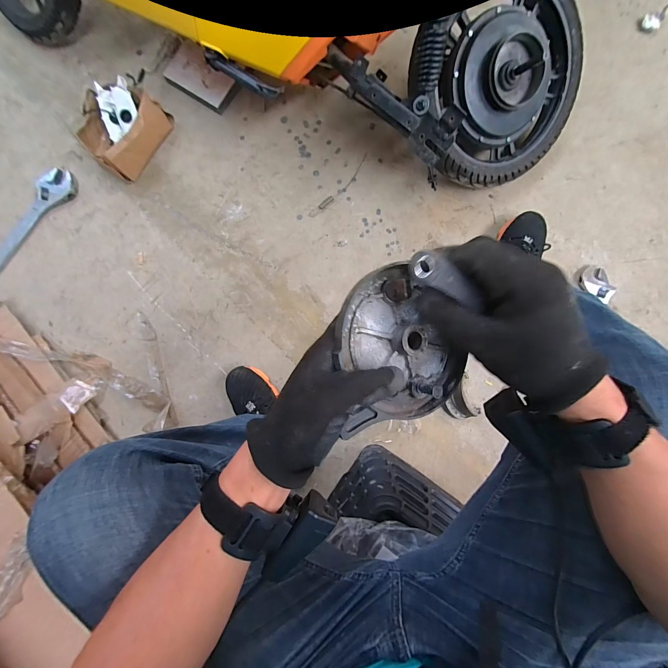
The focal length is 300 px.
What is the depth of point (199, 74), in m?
0.773
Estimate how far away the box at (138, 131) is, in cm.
75.2
